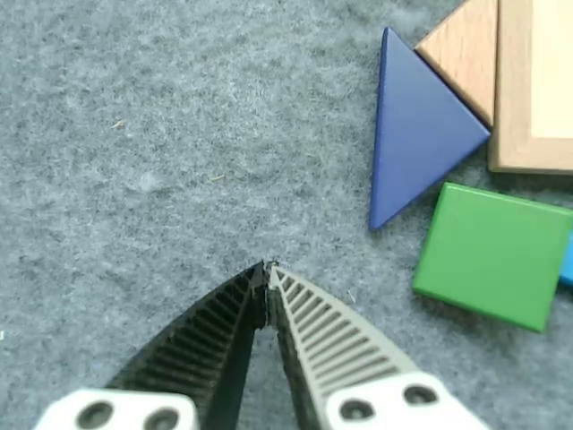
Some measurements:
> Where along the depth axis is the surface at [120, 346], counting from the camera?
Roughly 0.136m
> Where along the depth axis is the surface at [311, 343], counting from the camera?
Roughly 0.091m
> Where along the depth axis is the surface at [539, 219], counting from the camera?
Roughly 0.113m
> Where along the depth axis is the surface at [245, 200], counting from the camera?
Roughly 0.136m
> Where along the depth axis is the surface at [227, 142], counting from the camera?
Roughly 0.138m
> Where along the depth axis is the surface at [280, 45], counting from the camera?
Roughly 0.139m
